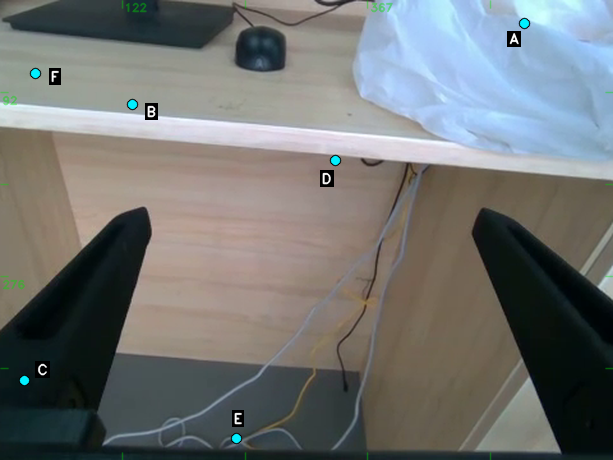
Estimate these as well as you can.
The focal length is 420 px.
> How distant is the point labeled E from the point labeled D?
about 26.8 inches
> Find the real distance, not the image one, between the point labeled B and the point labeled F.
about 4.4 inches
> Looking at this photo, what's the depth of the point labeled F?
about 13.7 inches
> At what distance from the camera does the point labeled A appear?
about 10.2 inches
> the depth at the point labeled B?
about 12.4 inches
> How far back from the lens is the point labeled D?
about 30.4 inches
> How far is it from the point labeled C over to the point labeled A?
about 11.9 inches
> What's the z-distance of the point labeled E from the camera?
about 38.0 inches
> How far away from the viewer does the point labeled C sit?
about 2.7 inches
